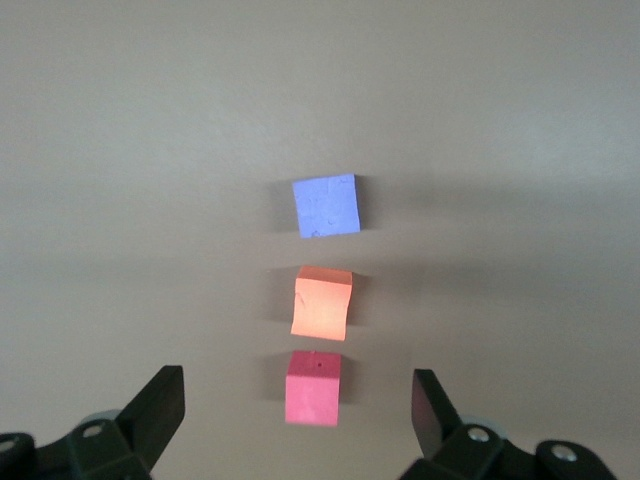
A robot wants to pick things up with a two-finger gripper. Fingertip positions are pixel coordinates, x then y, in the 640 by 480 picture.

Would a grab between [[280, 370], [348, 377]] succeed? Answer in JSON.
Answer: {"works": true}

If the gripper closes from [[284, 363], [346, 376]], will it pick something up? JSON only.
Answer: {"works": true}

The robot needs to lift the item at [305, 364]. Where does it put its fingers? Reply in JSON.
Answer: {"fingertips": [[281, 383], [348, 387]]}

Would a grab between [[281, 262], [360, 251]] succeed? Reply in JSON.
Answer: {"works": false, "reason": "slips"}

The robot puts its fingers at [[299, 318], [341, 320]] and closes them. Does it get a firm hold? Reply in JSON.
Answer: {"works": false, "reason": "too_narrow"}

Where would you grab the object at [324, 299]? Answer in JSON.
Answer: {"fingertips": [[288, 295], [356, 304]]}

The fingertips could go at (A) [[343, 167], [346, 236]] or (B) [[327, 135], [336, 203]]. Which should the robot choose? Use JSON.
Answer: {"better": "A", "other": "finger_hits_object"}

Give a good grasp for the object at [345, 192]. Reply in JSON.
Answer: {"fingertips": [[290, 209], [366, 199]]}

